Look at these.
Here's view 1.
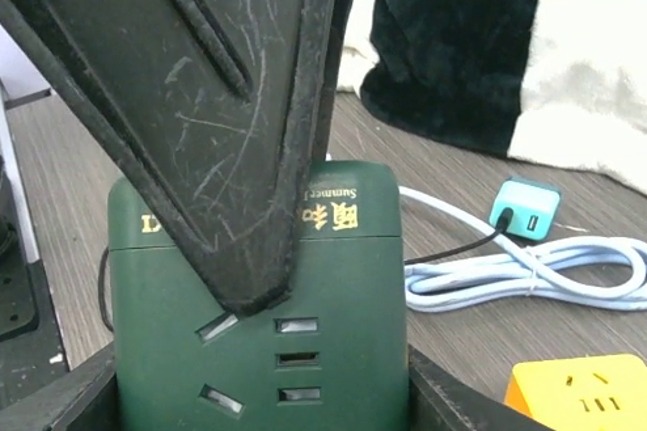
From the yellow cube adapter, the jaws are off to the left as seen in the photo.
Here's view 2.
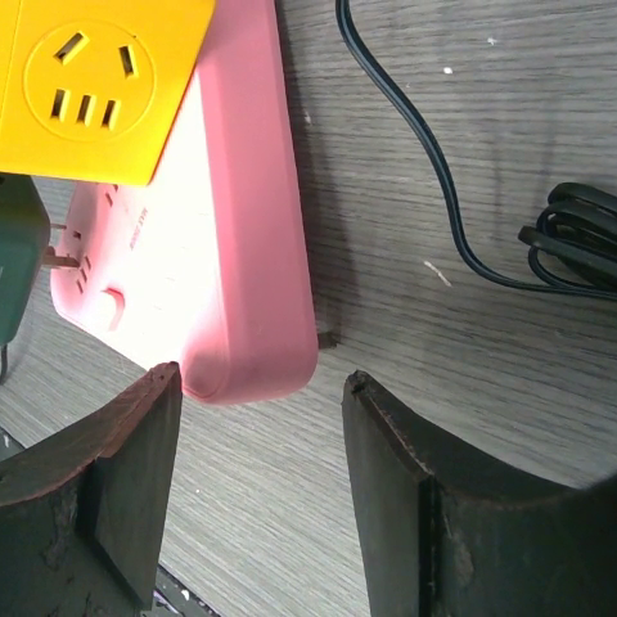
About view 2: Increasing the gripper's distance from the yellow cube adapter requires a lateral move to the right.
